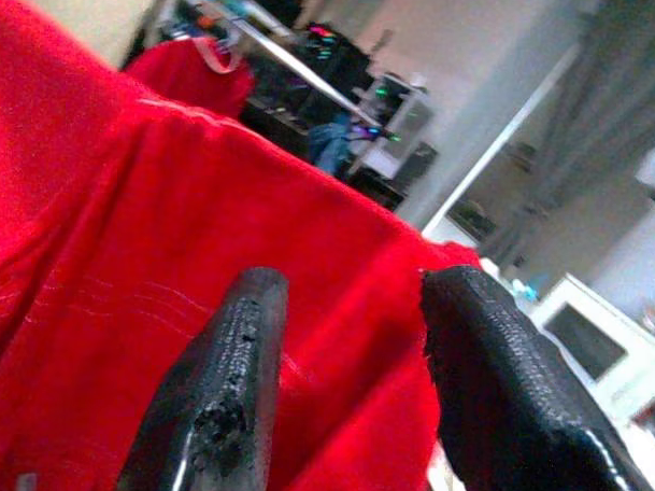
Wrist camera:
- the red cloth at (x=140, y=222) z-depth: 0.14 m.
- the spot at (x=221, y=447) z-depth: 0.06 m.
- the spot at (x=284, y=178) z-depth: 0.13 m.
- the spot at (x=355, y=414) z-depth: 0.10 m.
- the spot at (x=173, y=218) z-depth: 0.14 m.
